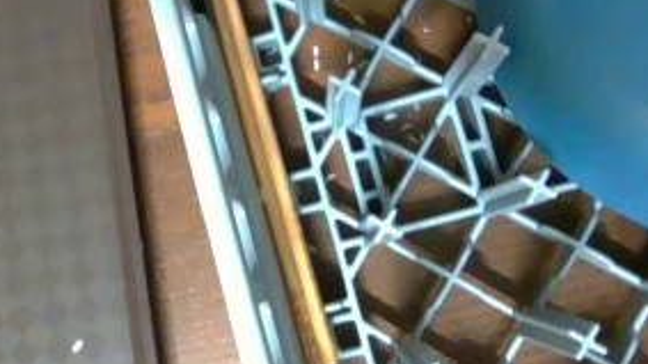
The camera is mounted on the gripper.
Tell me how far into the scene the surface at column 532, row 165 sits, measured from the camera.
34.5 centimetres.
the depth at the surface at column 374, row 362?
33.4 centimetres.
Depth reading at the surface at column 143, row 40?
36.6 centimetres.
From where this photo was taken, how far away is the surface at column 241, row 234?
27.0 centimetres.
